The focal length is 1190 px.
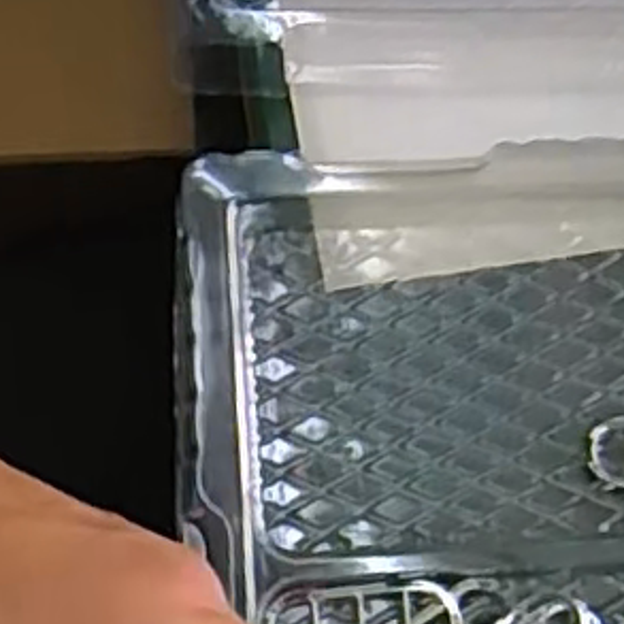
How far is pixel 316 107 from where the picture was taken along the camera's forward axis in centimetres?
37.4

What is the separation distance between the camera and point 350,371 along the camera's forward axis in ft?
1.149

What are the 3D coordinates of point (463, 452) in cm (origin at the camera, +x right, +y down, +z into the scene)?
(4.4, 4.1, 35.0)

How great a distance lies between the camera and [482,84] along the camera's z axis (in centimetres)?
37.8

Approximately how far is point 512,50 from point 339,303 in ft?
0.330

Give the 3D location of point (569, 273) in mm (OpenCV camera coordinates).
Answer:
(78, -12, 363)

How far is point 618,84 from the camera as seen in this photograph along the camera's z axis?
0.378 meters

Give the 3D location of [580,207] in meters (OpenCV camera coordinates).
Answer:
(0.082, -0.032, 0.363)

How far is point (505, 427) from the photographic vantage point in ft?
1.156

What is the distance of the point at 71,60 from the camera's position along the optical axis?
2.086ft

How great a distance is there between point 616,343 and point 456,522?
0.073 metres

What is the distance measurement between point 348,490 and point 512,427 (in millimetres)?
53

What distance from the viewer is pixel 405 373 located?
1.158 feet

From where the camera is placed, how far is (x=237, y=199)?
1.097 ft

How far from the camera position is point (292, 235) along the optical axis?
1.163ft
